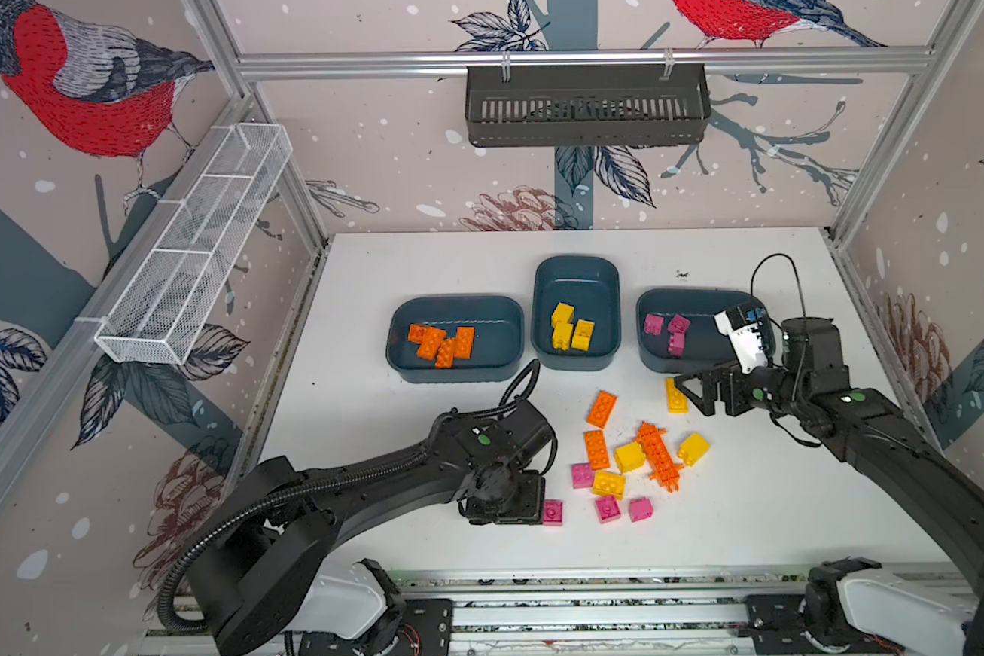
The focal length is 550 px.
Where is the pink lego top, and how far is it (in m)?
(679, 324), 1.065 m
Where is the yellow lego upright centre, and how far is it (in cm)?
(584, 330), 105.4 cm
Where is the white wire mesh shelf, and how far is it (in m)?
(193, 236), 0.812 m
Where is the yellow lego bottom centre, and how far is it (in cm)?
(605, 484), 87.2 cm
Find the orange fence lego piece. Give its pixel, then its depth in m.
(665, 469), 0.881 m
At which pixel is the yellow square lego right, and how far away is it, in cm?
(692, 449), 89.7 cm
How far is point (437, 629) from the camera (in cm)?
73.9
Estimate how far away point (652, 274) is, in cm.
118.2
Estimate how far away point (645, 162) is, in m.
1.168
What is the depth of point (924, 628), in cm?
52.1
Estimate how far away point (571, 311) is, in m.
1.084
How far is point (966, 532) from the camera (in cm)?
46.0
